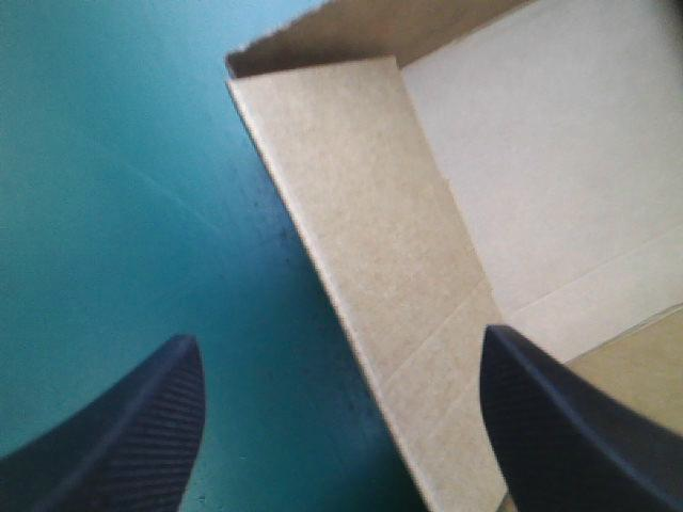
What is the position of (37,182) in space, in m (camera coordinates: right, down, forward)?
(-0.157, -0.025, 0.280)

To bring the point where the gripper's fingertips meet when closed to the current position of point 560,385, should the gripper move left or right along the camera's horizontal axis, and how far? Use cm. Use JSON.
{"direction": "right", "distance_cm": 3.6}

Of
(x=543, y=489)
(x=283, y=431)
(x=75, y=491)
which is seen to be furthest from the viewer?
(x=283, y=431)

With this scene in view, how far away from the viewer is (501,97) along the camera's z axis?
0.922ft

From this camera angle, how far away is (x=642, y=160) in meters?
0.282

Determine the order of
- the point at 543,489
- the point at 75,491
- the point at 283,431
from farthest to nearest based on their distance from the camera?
the point at 283,431 → the point at 543,489 → the point at 75,491

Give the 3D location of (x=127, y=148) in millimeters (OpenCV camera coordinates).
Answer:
(-111, -43, 281)

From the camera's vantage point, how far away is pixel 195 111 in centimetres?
28.1

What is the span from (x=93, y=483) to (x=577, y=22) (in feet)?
0.991

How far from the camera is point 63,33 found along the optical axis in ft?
0.917

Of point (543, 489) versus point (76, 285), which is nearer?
point (543, 489)

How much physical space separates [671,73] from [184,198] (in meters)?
0.267

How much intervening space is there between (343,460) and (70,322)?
0.526 ft

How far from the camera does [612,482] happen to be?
0.221 feet

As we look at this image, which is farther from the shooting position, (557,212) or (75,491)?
(557,212)

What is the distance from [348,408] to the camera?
28.1 centimetres

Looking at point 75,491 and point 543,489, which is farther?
point 543,489

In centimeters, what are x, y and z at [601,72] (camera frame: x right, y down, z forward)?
(14.0, -8.4, 28.2)

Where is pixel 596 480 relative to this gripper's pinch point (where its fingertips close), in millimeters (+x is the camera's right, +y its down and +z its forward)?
(33, 2, -48)

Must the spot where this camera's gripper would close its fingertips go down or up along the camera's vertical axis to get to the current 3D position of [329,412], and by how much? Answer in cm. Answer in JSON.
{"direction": "down", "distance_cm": 6.5}

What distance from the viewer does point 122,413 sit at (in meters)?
0.083

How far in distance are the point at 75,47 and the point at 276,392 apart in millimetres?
210

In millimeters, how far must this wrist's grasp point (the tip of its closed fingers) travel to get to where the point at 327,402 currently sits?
172

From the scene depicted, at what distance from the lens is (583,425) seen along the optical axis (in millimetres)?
78

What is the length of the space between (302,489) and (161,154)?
0.628 feet

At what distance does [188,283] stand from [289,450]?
0.103 meters

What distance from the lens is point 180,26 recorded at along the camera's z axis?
0.281 metres
